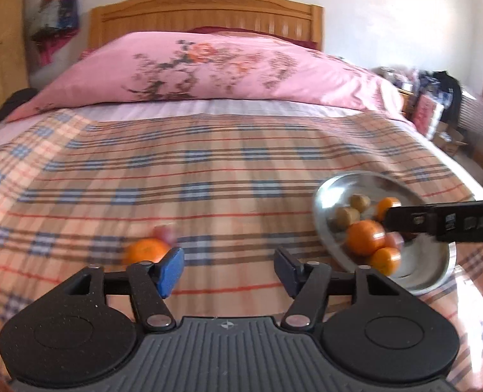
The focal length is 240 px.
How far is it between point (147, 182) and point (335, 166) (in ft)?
1.021

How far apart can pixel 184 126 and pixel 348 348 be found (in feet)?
1.623

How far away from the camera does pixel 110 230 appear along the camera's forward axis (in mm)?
255

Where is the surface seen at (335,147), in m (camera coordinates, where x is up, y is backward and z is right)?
(0.092, -0.427, 0.181)

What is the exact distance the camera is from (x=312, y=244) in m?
0.257

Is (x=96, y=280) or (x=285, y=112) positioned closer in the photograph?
(x=96, y=280)

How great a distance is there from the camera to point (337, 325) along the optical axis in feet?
0.183

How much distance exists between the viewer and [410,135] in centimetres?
47.4

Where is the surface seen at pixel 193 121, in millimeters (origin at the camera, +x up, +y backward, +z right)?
(172, -516, -107)

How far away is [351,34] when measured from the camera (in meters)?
1.614

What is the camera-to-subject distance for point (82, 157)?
40.2cm

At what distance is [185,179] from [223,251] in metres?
0.143

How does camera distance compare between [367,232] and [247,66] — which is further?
[247,66]

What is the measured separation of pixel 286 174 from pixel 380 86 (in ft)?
3.003

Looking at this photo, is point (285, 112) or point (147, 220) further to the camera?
point (285, 112)

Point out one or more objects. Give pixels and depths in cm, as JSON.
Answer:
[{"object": "small purple fruit", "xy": [166, 232], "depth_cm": 23.7}]

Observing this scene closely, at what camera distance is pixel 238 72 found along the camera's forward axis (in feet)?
2.284

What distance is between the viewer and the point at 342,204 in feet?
1.005
